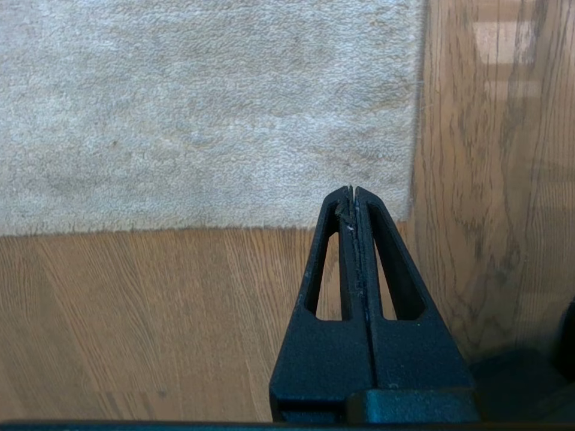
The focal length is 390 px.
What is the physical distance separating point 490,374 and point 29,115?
654 mm

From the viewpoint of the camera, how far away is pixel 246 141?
1.459 feet

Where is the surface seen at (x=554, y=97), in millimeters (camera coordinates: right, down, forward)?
(288, -127, 397)

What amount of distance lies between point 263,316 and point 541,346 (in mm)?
399

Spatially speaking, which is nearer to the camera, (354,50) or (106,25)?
(354,50)

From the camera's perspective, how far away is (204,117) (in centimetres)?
44.0

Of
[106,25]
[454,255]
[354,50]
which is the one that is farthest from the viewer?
[454,255]

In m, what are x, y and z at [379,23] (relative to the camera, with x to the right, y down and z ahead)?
(0.091, -0.189, 0.379)

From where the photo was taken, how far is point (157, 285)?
0.551m

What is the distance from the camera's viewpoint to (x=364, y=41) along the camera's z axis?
1.268 ft

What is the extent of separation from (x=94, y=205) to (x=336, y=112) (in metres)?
0.320

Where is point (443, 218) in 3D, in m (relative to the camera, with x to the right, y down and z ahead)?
(0.192, 0.004, 0.465)

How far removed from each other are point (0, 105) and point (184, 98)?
8.40 inches

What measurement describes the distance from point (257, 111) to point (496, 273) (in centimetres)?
36.3

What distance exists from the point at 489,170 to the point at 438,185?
2.35 inches

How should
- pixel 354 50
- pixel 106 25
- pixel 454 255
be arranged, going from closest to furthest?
pixel 354 50
pixel 106 25
pixel 454 255

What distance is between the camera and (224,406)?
24.69 inches

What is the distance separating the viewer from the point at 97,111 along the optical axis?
45.4 cm

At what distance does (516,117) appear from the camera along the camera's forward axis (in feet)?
1.343

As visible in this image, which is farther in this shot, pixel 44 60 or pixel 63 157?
pixel 63 157

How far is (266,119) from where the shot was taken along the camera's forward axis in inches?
16.99

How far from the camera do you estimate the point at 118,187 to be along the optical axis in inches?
19.22

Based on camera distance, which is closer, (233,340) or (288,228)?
(288,228)
